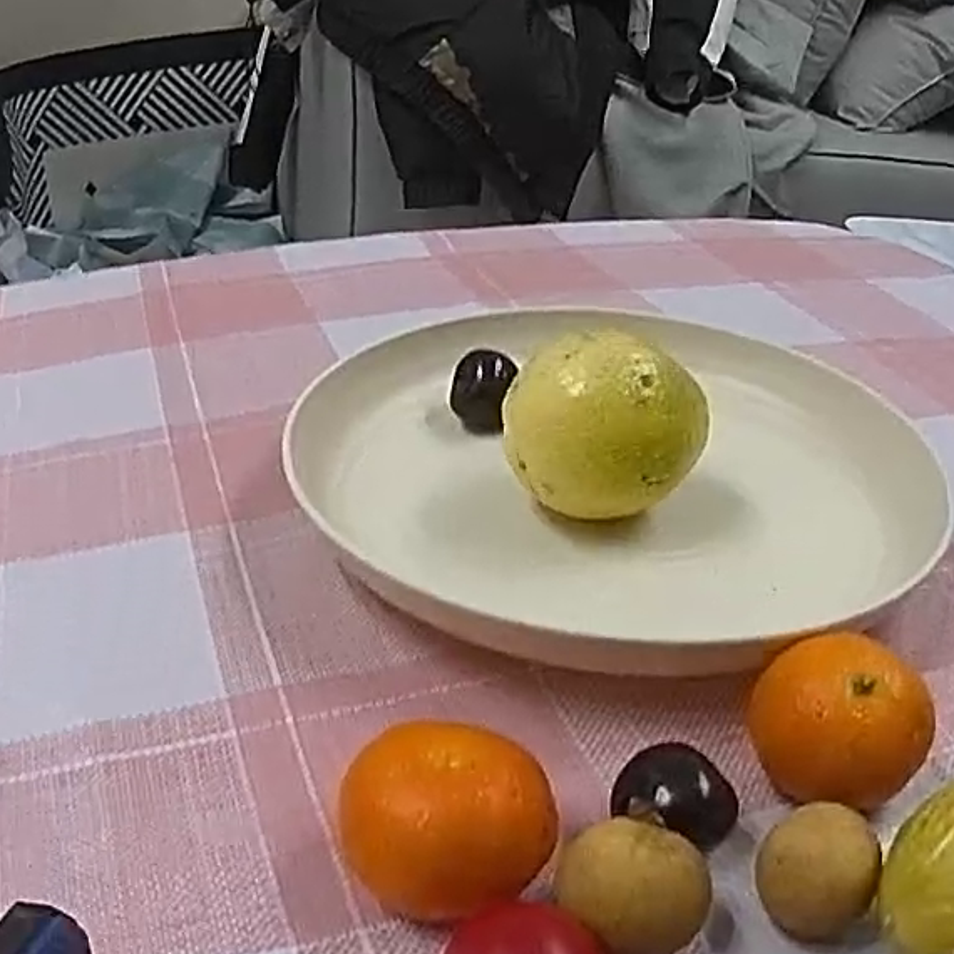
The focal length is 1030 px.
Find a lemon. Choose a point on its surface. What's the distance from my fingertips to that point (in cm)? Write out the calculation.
Where the fingertips would meet: pixel (517, 885), depth ≈ 13.1 cm
Lemon: pixel (606, 425), depth ≈ 27.3 cm
Forward = object depth - fingertip depth = 27.3 - 13.1 = 14.2 cm
Right of the fingertips ≈ 2.4 cm
Down from the fingertips ≈ -8.6 cm
Distance = sqrt(forward^2 + right^2 + down^2) = sqrt(14.2^2 + 2.4^2 + (-8.6)^2) = 16.8 cm
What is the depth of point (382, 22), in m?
0.976
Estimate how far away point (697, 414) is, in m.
0.282
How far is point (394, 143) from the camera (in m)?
1.045
